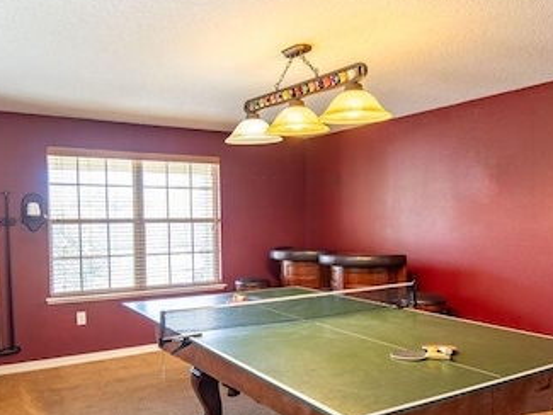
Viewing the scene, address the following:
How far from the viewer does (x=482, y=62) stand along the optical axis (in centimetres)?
330

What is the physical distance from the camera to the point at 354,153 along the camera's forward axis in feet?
17.9

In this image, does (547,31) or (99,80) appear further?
(99,80)

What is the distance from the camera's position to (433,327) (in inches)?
103

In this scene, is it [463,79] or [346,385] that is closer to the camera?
[346,385]

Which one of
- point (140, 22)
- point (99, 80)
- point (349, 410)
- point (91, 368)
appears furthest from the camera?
point (91, 368)

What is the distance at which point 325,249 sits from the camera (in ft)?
19.1

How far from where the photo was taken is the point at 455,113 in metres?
4.43

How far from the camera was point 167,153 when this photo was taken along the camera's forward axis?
5.17m

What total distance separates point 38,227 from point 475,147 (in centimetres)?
377

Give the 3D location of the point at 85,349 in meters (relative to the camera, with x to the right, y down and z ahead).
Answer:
(-1.75, 1.31, 4.66)

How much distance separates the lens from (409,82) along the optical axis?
12.3 feet

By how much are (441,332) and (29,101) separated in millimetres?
3548

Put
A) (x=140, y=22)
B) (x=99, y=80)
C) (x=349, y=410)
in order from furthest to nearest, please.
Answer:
(x=99, y=80) > (x=140, y=22) > (x=349, y=410)

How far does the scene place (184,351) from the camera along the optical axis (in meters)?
2.53

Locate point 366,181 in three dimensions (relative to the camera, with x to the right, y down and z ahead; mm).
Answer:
(922, -254, 5306)

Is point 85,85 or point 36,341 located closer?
point 85,85

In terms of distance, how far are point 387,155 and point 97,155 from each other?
8.99 ft

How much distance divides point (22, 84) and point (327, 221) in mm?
3324

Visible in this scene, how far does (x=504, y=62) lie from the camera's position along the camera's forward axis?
3.31 meters

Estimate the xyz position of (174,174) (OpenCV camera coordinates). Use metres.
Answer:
(-1.03, -0.32, 5.27)

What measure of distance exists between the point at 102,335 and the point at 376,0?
149 inches

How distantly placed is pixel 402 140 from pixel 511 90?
44.3 inches
